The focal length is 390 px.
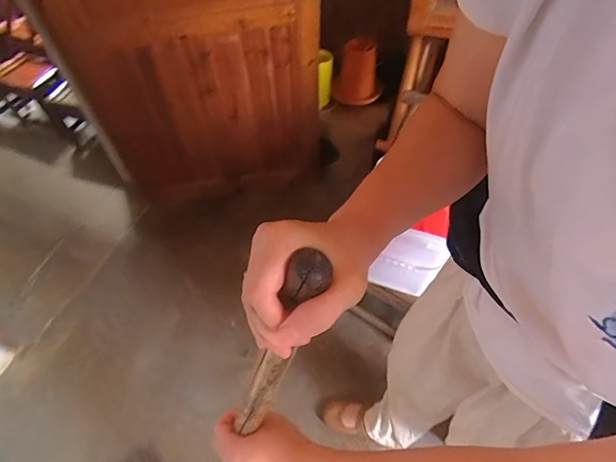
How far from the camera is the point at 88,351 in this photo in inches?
54.44

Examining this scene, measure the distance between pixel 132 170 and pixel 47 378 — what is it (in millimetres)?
812

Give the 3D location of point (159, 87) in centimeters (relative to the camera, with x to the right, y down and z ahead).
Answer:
(-51.1, -49.3, 128.6)

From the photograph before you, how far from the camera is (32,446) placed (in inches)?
45.20

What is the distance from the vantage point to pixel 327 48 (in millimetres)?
1478

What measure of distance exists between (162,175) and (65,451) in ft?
3.34

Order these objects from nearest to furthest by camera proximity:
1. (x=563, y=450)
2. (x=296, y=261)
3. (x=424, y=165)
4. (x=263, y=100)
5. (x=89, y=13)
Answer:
(x=296, y=261) → (x=563, y=450) → (x=424, y=165) → (x=89, y=13) → (x=263, y=100)

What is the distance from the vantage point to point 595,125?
22.4 centimetres

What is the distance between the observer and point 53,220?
1.75 meters

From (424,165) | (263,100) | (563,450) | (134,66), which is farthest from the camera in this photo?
(263,100)

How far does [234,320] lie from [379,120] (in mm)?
973

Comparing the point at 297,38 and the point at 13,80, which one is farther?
the point at 13,80

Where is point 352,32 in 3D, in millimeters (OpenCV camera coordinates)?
(173, -792, 1557)

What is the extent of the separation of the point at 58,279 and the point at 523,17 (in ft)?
5.91

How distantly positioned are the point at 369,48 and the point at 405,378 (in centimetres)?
121.6

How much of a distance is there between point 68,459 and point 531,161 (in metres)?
1.50

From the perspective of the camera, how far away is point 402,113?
1.27 metres

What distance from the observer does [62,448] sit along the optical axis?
3.870ft

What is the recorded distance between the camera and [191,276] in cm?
164.5

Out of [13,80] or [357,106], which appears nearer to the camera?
[357,106]

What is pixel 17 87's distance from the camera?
72.45 inches

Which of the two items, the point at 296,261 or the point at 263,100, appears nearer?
the point at 296,261

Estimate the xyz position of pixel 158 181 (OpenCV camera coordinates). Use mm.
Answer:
(-621, -205, 1544)
